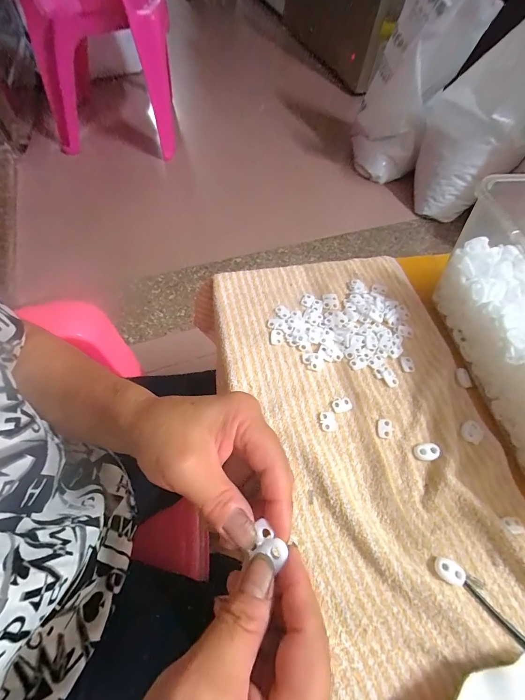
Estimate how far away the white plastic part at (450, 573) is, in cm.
24.9
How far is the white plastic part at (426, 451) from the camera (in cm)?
29.5
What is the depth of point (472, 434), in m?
0.31
